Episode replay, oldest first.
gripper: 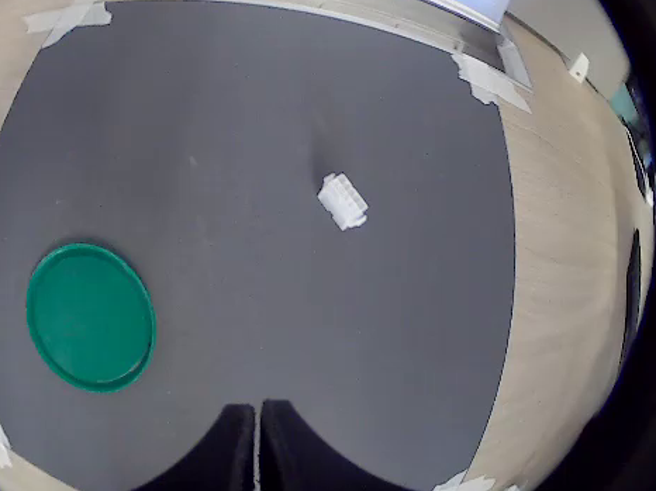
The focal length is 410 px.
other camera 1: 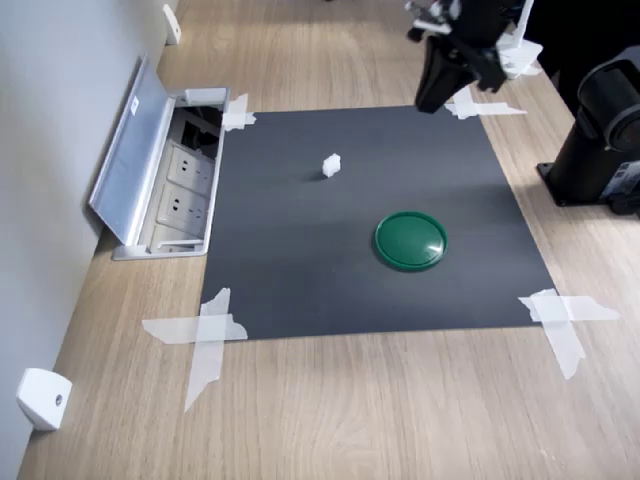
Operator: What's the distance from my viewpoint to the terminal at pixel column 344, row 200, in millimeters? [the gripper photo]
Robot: The terminal at pixel column 344, row 200 sits about 204 millimeters away.
